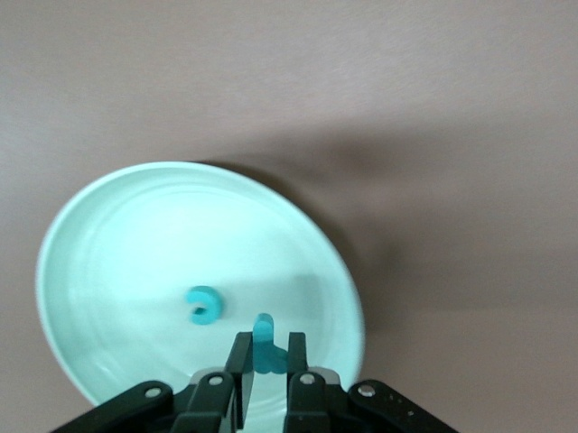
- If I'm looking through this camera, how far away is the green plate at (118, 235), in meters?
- It's about 0.213 m away.
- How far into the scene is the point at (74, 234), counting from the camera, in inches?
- I'd say 8.1 in.
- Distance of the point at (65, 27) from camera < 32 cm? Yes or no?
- yes
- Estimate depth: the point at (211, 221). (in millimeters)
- Maybe 202 mm.
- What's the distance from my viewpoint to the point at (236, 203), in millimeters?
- The point at (236, 203) sits about 193 mm away.
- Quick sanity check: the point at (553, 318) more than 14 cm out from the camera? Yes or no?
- yes
